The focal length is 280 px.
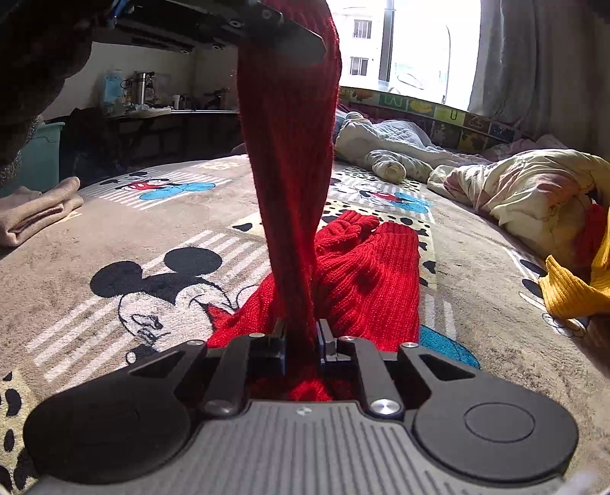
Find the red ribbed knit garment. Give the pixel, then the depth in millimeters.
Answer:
(365, 274), 249 millimeters

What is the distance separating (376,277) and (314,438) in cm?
21.6

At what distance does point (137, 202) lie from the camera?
0.496m

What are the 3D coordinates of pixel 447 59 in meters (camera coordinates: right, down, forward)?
(0.888, -1.209, 1.236)

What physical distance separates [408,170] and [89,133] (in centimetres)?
145.9

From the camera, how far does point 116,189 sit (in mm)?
565

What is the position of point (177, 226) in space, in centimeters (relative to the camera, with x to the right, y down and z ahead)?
(-19.3, -4.9, 40.9)

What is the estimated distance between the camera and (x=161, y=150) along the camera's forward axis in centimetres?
183.7

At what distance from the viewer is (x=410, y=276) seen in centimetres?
27.7

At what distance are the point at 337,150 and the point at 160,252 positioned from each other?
1060mm

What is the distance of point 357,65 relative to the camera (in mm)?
1526

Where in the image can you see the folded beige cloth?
[38, 217]

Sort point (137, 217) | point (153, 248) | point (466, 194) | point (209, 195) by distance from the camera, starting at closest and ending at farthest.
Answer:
point (153, 248)
point (137, 217)
point (209, 195)
point (466, 194)

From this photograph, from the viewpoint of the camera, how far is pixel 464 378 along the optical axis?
66mm

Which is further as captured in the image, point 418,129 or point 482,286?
point 418,129

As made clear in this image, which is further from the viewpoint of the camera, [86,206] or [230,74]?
[230,74]

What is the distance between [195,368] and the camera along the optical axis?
7.5 cm

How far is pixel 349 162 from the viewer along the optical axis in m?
1.220

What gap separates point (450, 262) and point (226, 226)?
1.149ft
